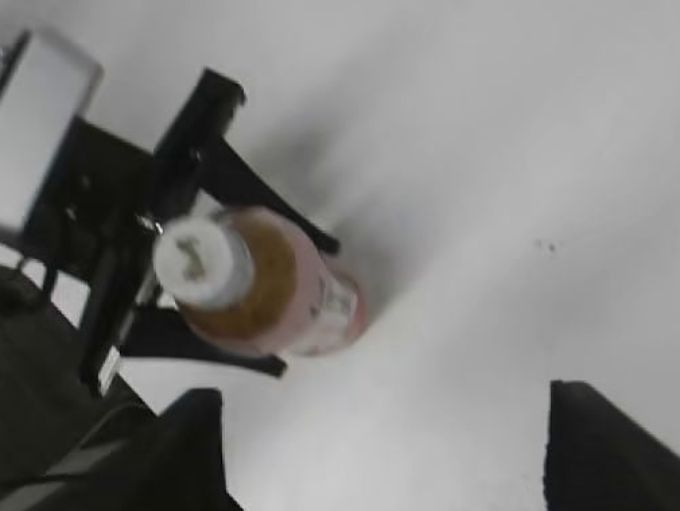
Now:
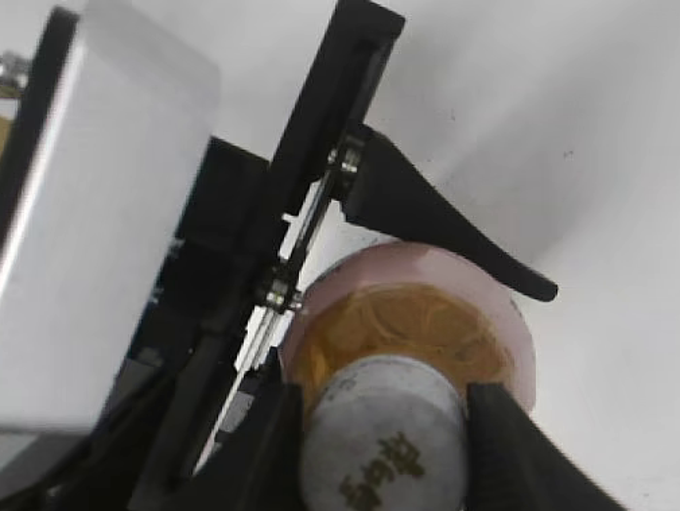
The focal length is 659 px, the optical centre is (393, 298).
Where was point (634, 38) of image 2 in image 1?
[442, 140]
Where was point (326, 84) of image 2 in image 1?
[189, 116]
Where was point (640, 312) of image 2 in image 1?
[457, 323]
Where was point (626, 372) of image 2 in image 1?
[450, 369]
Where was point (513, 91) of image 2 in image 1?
[364, 173]
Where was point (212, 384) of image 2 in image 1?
[109, 287]
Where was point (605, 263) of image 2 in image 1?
[430, 288]
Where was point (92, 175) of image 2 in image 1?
[37, 96]
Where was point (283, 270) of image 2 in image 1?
[153, 209]
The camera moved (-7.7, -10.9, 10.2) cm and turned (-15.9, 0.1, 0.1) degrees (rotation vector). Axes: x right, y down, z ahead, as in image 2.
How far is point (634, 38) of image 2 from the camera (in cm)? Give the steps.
Same point in image 1: (442, 140)
Lens distortion: small
Corrected for the turn = (442, 140) rotated by (15.9, -0.1, -0.1) degrees = (446, -73)
Parallax in x = 446 - 634 = -188 px
Pixels from centre = 446 - 393 = 53 px
Depth = (focal length * move right - pixels from centre * move ahead) / parallax = (659 * (-7.7) - 53 * 10.2) / (-188) = (-5074.3 - 540.6) / (-188) = -5614.9 / (-188) = 29.9 cm
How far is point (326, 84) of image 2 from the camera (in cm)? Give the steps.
Same point in image 1: (189, 116)
Lens distortion: small
Corrected for the turn = (189, 116) rotated by (15.9, -0.1, -0.1) degrees = (161, -103)
Parallax in y = -103 - 84 = -187 px
Pixels from centre = -103 - 298 = -401 px
Depth = (focal length * move down - pixels from centre * move ahead) / parallax = (659 * (-10.9) - (-401) * 10.2) / (-187) = (-7183.1 - (-4090.2)) / (-187) = -3092.9 / (-187) = 16.5 cm
